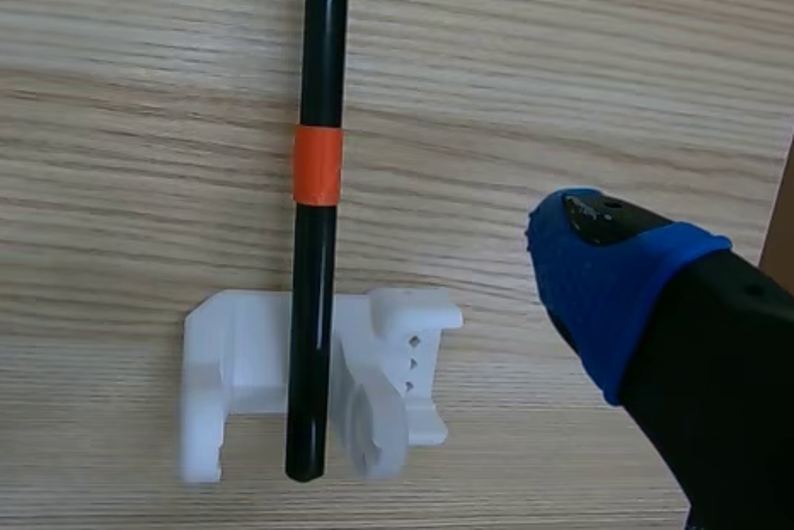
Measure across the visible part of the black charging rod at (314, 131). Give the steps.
Real size ≈ 1.1 cm
Edge pixels: (297, 131), (340, 133)
Apparent size = √((340 − 297)² + (133 − 131)²) = 43 px
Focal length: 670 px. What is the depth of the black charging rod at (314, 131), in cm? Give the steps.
Depth = focal length × real size / apparent size = 670 × 1.1 / 43 = 17.1 cm
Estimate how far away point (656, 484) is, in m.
0.265
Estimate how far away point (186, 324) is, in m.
0.198
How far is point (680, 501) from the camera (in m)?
0.270
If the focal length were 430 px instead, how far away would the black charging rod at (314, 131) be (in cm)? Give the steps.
Depth = focal length × real size / apparent size = 430 × 1.1 / 43 = 11.0 cm
